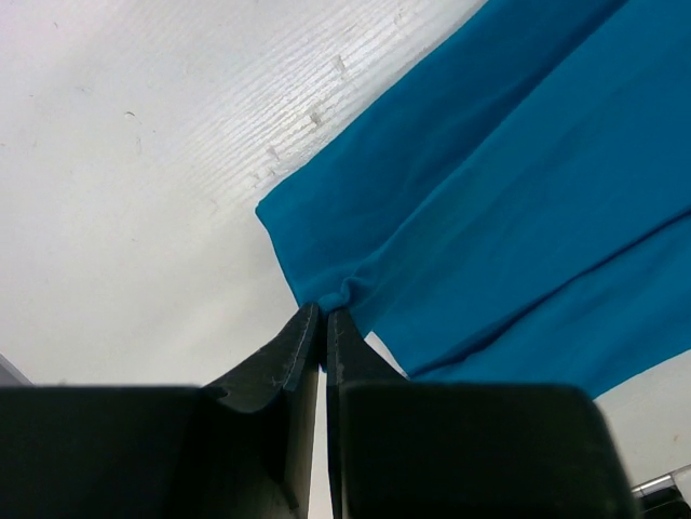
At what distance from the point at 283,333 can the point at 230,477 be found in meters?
0.062

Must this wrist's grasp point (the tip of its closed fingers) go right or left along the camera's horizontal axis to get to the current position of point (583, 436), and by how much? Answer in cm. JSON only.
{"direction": "right", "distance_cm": 2.4}

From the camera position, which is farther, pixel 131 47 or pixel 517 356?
pixel 517 356

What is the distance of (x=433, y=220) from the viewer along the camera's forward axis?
8.79 inches

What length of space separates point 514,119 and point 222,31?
153 mm

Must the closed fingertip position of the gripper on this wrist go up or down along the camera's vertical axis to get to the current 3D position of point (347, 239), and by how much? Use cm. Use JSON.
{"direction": "up", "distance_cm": 3.2}

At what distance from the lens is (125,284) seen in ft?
0.877

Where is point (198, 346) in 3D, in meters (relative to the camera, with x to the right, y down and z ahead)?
(-0.095, 0.053, 0.279)

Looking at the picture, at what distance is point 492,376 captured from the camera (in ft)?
0.842

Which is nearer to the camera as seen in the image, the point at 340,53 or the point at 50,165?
the point at 340,53

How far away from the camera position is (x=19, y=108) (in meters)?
0.234

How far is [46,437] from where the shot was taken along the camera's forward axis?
31 millimetres

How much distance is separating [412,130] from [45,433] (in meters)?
0.211

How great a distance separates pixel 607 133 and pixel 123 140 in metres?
0.258

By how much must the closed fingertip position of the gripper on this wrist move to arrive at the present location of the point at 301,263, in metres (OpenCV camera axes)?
(-0.017, -0.019, 0.094)

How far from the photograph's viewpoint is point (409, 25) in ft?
0.670

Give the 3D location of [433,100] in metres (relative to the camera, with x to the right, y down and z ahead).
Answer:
(0.046, -0.083, 0.211)

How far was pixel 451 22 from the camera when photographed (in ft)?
0.663

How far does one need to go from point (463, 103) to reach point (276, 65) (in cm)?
9.7

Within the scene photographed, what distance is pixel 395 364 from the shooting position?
0.092m

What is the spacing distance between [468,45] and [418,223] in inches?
3.48

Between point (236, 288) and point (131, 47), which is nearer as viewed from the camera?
point (131, 47)

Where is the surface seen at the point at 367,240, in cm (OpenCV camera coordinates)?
(1.5, -1.4, 23.7)

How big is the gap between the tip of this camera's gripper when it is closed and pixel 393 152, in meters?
0.110

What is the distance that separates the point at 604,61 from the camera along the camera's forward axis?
20.0 centimetres
